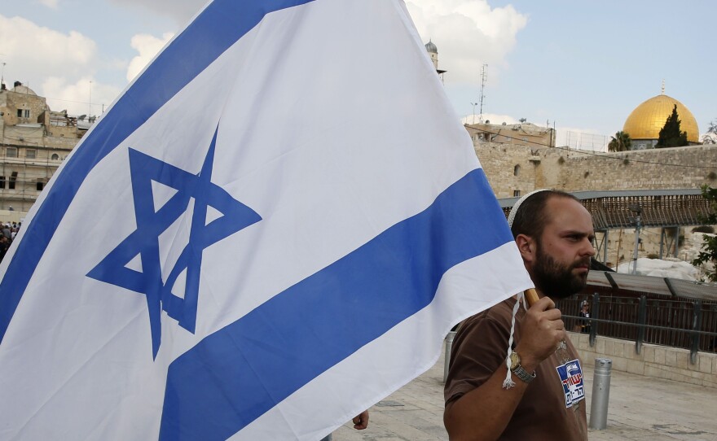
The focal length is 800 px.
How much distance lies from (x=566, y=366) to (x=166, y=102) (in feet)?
4.47

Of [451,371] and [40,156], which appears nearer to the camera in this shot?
[451,371]

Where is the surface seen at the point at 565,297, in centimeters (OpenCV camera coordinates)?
(60, 23, 235)

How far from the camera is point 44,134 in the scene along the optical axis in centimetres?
6209

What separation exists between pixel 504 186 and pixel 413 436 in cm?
4539

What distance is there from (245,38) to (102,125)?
20.7 inches

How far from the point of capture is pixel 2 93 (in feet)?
214

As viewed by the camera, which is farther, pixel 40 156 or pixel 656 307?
pixel 40 156

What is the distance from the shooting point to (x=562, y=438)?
6.83 feet

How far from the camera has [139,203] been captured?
7.42ft

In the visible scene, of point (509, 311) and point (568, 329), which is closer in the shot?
point (509, 311)

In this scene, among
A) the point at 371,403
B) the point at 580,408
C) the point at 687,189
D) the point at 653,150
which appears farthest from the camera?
the point at 653,150

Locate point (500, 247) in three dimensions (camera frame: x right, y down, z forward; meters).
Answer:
(0.35, 0.07, 2.00)

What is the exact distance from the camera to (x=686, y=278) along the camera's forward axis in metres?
24.4

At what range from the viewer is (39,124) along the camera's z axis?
65.8 meters

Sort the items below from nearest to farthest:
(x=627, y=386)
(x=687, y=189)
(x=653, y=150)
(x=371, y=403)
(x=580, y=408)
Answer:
(x=371, y=403) → (x=580, y=408) → (x=627, y=386) → (x=687, y=189) → (x=653, y=150)

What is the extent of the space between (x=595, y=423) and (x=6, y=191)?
5709 cm

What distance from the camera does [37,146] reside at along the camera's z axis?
60500mm

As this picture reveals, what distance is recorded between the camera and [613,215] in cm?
2984

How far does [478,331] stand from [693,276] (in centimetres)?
2569

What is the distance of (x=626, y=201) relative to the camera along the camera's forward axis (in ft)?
101

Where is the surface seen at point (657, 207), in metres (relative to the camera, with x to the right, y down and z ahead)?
(11.93, -0.50, 32.06)

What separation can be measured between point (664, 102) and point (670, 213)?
34.3 meters
